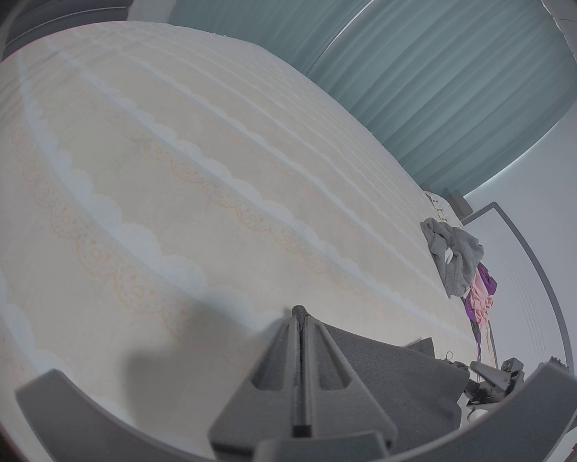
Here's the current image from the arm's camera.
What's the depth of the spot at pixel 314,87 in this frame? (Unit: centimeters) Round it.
71
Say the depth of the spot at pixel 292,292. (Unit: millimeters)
111
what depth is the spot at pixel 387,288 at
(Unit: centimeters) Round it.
17
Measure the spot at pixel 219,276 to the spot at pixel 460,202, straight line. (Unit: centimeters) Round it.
186
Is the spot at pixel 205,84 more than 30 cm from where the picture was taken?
No
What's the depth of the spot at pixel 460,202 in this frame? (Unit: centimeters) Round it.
113
